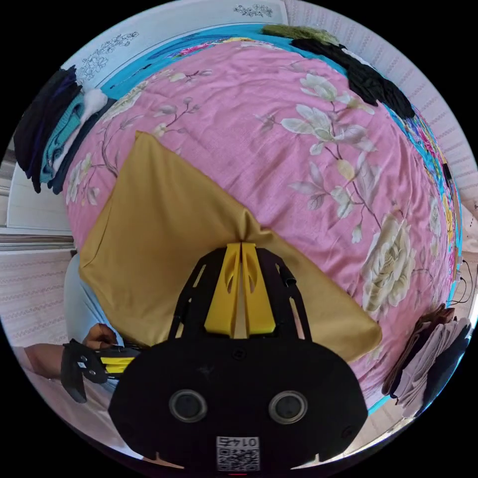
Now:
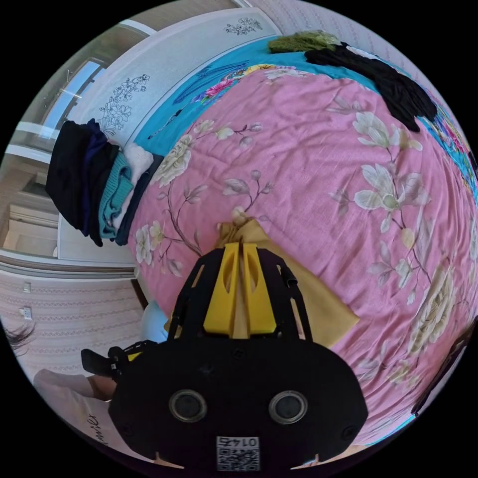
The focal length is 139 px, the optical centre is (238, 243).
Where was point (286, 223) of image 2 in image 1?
[202, 133]
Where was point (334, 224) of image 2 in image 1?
[254, 137]
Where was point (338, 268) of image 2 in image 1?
[254, 179]
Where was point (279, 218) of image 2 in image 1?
[197, 129]
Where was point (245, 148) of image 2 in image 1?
[188, 85]
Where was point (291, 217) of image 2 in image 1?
[209, 128]
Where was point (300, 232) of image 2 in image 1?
[216, 141]
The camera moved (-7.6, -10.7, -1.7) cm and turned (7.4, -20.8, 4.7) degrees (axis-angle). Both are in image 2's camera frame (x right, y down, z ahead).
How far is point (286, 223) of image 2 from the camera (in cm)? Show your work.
Match in image 1: (202, 133)
Lens distortion: too large to triangulate
Depth ≈ 21.8 cm
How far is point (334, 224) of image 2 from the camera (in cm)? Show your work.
Match in image 1: (254, 137)
Lens distortion: too large to triangulate
Depth ≈ 19.0 cm
